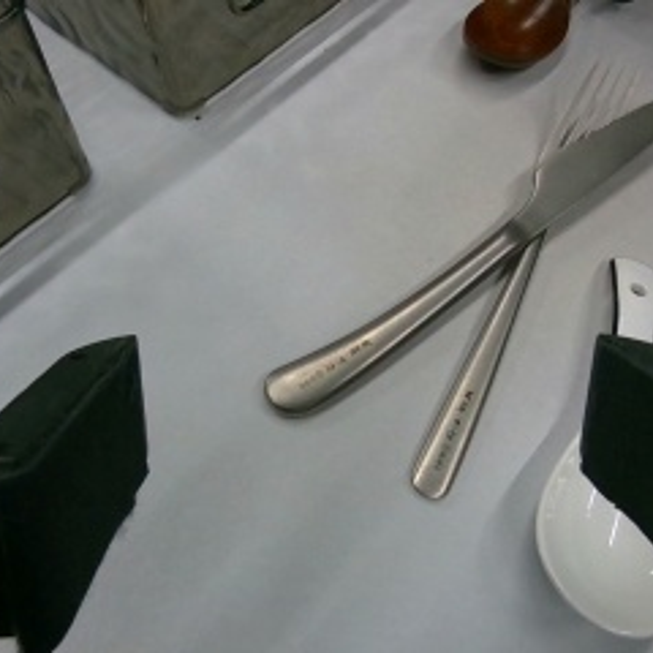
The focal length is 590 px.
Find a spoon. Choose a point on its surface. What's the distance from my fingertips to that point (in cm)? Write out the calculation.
Where the fingertips would meet: at (368, 366), depth ~ 11.4 cm
Spoon: at (512, 28), depth ~ 25.6 cm
Forward = object depth - fingertip depth = 25.6 - 11.4 = 14.2 cm
Right of the fingertips ~ 7.5 cm
Down from the fingertips ~ -13.8 cm
Straight-line distance = sqrt(forward**2 + right**2 + down**2) = sqrt(14.2**2 + 7.5**2 + (-13.8)**2) = 21.2 cm
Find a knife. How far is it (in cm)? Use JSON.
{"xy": [580, 167], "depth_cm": 23.3}
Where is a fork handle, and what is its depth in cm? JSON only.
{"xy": [453, 428], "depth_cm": 19.7}
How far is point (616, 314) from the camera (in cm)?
20.7
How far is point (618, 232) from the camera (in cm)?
23.4
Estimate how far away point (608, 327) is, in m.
0.216
